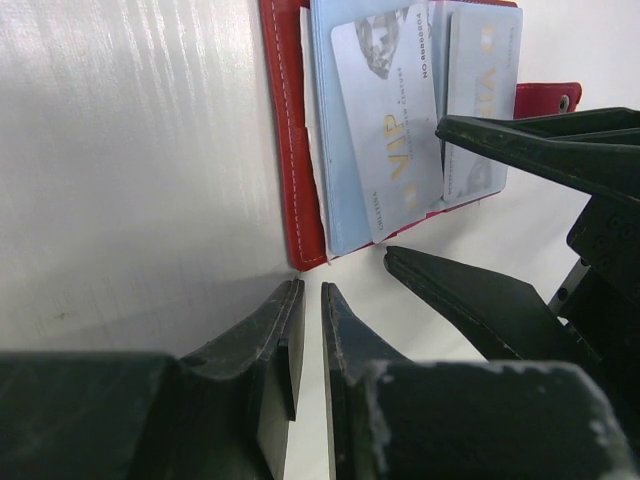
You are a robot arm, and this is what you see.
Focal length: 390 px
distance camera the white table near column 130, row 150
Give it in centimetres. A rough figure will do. 12
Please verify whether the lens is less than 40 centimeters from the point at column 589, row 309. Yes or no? Yes
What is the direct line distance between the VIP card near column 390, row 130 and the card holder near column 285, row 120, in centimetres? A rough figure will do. 5
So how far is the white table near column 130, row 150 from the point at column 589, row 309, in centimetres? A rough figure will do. 19
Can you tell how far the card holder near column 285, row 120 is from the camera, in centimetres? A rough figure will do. 14
